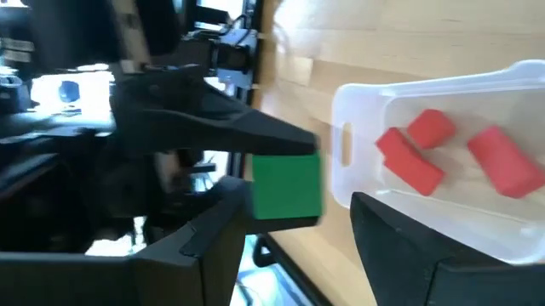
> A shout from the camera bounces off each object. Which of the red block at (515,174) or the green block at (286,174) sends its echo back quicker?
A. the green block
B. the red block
A. the green block
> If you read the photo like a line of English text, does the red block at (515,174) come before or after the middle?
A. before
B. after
B. after
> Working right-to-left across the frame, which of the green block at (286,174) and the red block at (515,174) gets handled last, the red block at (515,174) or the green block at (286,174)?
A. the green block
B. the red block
A. the green block
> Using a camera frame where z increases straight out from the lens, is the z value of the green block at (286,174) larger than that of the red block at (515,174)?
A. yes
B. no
B. no
